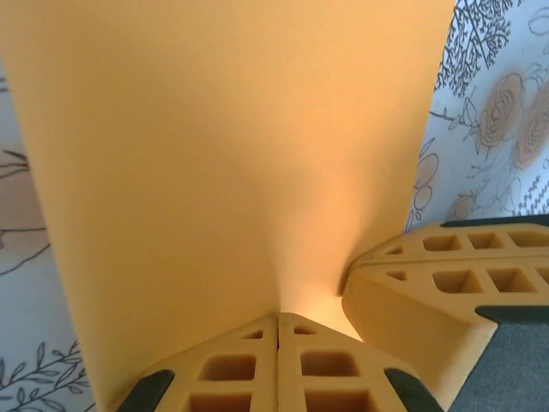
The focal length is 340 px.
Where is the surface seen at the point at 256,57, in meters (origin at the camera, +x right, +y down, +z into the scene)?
(-0.003, -0.026, 0.060)

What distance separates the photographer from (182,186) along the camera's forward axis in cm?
6.1

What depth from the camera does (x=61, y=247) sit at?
0.175 ft

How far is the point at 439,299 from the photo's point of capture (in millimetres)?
80

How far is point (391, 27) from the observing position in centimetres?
7.5

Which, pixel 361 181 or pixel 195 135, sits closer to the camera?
pixel 195 135

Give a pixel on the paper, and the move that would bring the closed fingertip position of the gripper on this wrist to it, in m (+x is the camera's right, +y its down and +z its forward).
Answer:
(232, 146), offset (-0.009, -0.046, -0.029)

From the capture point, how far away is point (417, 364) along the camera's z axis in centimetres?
8.4

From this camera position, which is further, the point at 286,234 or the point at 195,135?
the point at 286,234

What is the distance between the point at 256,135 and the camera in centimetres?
6.6

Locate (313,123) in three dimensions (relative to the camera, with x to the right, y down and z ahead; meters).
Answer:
(0.009, -0.018, 0.073)

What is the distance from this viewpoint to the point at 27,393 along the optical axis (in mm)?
61

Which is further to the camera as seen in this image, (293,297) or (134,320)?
(293,297)

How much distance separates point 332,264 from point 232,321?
0.03m

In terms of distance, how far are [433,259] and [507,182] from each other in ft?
0.28

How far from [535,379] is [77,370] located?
0.10 metres

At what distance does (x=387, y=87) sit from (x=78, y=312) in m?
0.08

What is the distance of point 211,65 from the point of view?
0.06 metres
